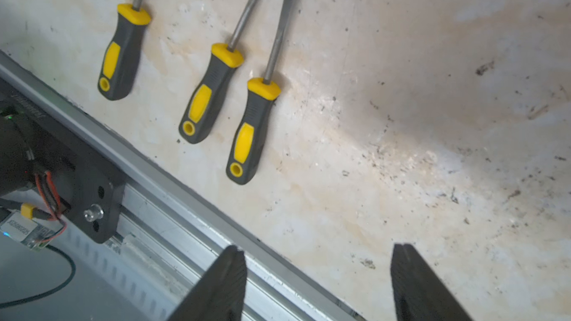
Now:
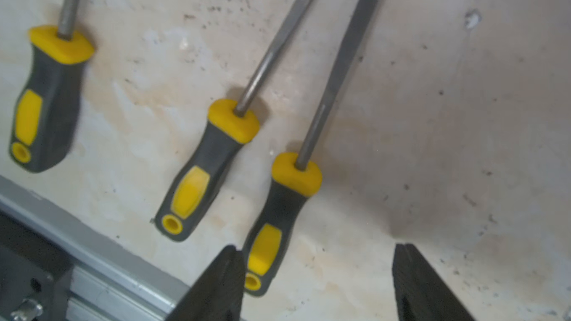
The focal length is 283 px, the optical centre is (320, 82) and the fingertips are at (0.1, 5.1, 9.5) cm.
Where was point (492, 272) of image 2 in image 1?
[397, 162]
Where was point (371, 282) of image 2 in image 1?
[320, 180]
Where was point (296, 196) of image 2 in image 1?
[263, 101]
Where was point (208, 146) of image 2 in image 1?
[211, 71]
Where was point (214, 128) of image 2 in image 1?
[215, 57]
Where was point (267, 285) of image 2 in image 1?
[246, 171]
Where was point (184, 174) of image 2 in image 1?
[196, 90]
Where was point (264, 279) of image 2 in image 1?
[245, 166]
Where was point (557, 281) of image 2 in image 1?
[440, 166]
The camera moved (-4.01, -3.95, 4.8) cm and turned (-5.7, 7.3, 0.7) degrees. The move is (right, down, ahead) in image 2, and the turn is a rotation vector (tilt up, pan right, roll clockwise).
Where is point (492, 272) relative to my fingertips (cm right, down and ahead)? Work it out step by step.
Match in image 1: (397, 162)
Lens distortion: small
Without the rotation = (397, 162) rotated by (5.7, -7.3, -0.7) degrees = (359, 130)
Disparity in y = 130 - 272 = -142 px
Pixels from centre = 130 - 82 = 48 px
Depth = (focal length · move down - pixels from centre · move ahead) / disparity = (283 · (-3.95) - 48 · 4.8) / (-142) = (-1117.85 - 230.4) / (-142) = -1348.25 / (-142) = 9.5 cm
Right of the camera ≈ 5.8 cm
Down from the camera ≈ 5.9 cm
Offset = (right, down, depth) - fingertips = (5.8, 5.9, 9.5) - (0.1, 5.1, 9.5) = (5.7, 0.8, 0.0) cm
Between the fingers? no
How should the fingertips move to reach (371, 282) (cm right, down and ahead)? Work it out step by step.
Match in image 1: (320, 180)
Lens distortion: small
Without the rotation = (320, 180) rotated by (5.7, -7.3, -0.7) degrees = (285, 150)
Disparity in y = 150 - 282 = -132 px
Pixels from centre = 150 - 82 = 68 px
Depth = (focal length · move down - pixels from centre · move ahead) / disparity = (283 · (-3.95) - 68 · 4.8) / (-132) = (-1117.85 - 326.4) / (-132) = -1444.25 / (-132) = 10.9 cm
Right of the camera ≈ 2.0 cm
Down from the camera ≈ 7.1 cm
Offset = (right, down, depth) - fingertips = (2.0, 7.1, 10.9) - (0.1, 5.1, 9.5) = (1.9, 2.0, 1.4) cm
Between the fingers? no
